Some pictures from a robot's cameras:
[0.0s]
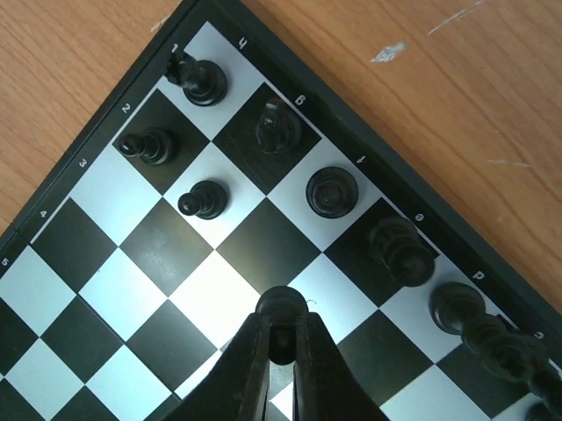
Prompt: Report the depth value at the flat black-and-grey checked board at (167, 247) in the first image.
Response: Its depth is about 15 cm.

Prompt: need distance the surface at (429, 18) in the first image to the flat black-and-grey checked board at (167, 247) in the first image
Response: About 14 cm.

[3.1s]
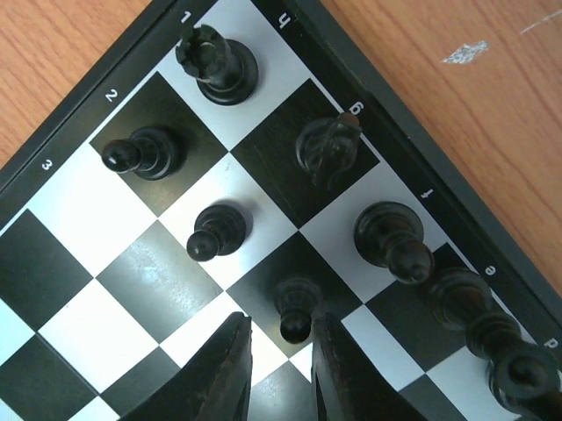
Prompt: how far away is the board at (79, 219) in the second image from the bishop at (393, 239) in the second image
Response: ~10 cm

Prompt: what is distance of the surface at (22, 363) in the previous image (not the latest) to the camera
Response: Looks like 17 cm.

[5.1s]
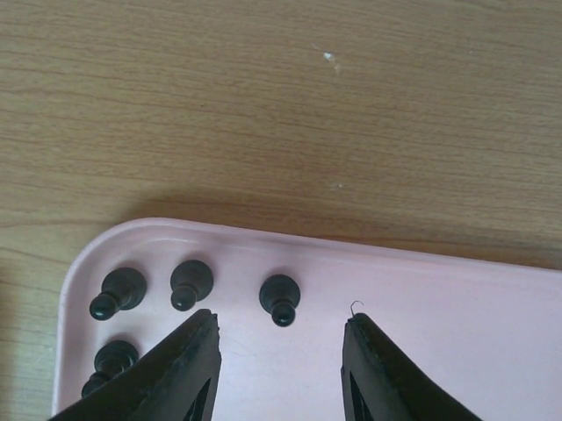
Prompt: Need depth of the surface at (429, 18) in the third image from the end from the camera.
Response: Around 13 cm.

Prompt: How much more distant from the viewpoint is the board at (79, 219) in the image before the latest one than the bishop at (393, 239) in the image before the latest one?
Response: It's 3 cm farther away.

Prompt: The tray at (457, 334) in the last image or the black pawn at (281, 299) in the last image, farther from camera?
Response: Probably the tray.

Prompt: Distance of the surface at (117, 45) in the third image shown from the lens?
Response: It's 12 cm away.

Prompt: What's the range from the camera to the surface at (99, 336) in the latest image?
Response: Estimated at 13 cm.

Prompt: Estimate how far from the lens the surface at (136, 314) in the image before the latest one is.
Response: Estimated at 11 cm.

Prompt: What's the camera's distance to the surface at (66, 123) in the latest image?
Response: Maybe 12 cm.

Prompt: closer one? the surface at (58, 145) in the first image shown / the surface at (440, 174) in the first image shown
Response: The surface at (440, 174) in the first image shown is in front.

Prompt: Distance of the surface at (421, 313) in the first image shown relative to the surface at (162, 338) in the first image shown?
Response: About 11 cm, straight-line.

